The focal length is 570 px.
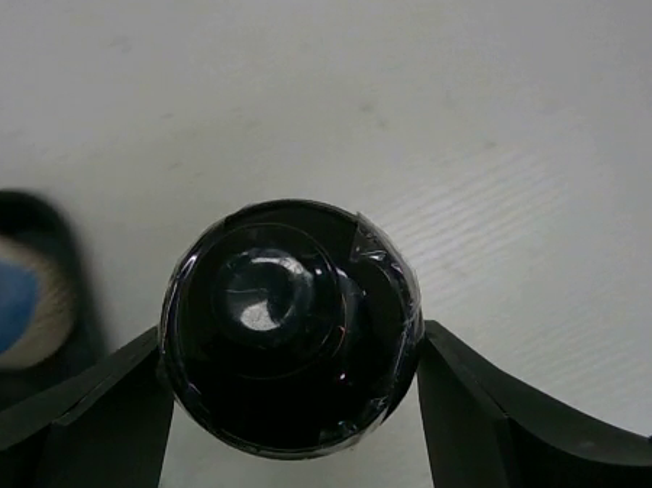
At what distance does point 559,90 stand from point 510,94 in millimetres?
25

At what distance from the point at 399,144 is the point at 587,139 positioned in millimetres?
94

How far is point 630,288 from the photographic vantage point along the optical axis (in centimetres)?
26.8

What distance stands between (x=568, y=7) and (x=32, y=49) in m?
0.301

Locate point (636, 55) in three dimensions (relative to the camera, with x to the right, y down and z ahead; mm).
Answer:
(161, -98, 299)

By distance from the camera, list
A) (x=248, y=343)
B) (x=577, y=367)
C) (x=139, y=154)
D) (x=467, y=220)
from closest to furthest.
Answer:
(x=248, y=343) < (x=577, y=367) < (x=467, y=220) < (x=139, y=154)

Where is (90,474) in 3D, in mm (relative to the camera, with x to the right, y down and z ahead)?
(-38, 37, 89)

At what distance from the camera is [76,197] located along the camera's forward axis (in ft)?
0.987

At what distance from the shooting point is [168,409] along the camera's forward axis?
13.4 cm

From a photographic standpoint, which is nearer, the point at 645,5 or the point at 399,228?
the point at 399,228

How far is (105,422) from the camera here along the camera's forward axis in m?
0.095

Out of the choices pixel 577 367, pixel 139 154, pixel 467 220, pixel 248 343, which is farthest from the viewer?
pixel 139 154

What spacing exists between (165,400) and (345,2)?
0.853 feet

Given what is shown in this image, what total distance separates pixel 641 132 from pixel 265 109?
19.2 centimetres

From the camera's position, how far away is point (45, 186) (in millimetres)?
304

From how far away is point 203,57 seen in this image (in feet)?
1.043

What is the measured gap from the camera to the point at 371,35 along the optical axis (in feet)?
1.029

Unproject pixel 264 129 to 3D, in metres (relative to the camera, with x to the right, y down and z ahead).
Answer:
(-0.033, -0.060, 0.303)

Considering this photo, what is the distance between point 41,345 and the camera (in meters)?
0.264

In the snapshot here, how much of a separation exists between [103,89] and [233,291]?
9.77 inches

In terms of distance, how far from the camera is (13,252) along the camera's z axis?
247 mm

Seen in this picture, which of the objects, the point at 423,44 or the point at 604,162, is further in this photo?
the point at 423,44

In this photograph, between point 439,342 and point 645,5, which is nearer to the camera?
point 439,342
